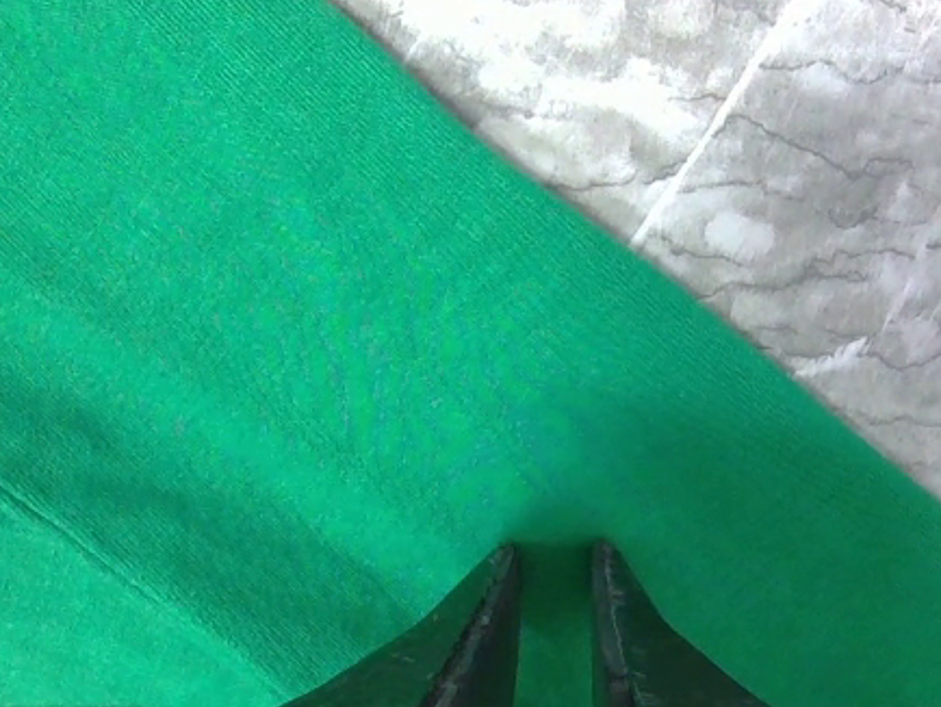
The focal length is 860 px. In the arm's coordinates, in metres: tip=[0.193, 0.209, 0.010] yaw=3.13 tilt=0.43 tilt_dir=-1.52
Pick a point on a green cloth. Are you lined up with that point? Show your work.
Green cloth: at (241, 350)
Where the gripper would land: (553, 564)
Offset right in the image ≈ -0.048 m
Offset up in the image ≈ 0.040 m
Image right, in the arm's axes = (cos(yaw), sin(yaw)) = (cos(3.13), sin(3.13)) = (-1.000, 0.012)
Image up, in the arm's axes = (-sin(yaw), cos(yaw)) = (-0.012, -1.000)
Move = offset right × image right + offset up × image up = -0.048 × (-1.000, 0.012) + 0.040 × (-0.012, -1.000) = (0.048, -0.041) m
Goal = tip + move = (0.193, 0.209) + (0.048, -0.041) = (0.241, 0.168) m
Length of the move = √(0.048² + (-0.041)²) = 0.063 m
Lined up (within 0.02 m)? 0.063 ≥ 0.02, so no
